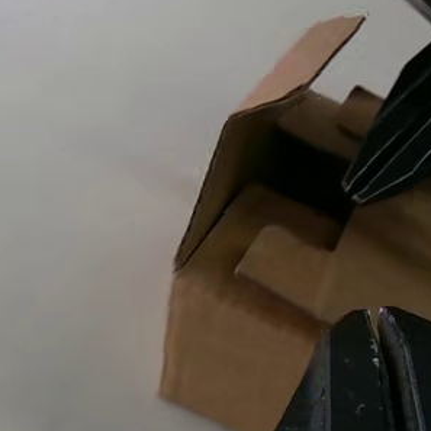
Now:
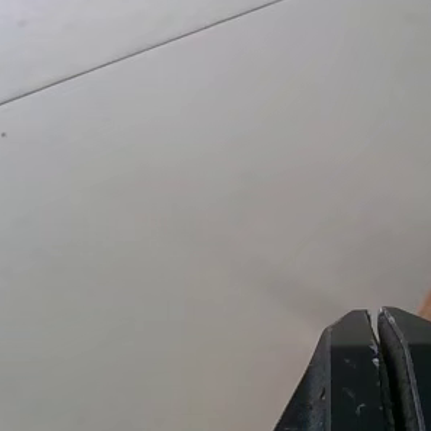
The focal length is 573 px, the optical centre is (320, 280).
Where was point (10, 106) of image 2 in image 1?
out of view
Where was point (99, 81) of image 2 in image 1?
out of view
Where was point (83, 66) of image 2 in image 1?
out of view
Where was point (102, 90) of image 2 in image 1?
out of view
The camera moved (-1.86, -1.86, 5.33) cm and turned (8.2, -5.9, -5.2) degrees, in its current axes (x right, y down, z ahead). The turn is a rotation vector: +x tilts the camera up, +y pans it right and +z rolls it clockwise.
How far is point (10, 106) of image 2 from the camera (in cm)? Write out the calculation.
Match in image 1: out of view, so can't triangulate
Depth by eye: about 23.8 cm
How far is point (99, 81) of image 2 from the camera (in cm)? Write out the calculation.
Match in image 1: out of view, so can't triangulate
Depth by eye: about 26.9 cm
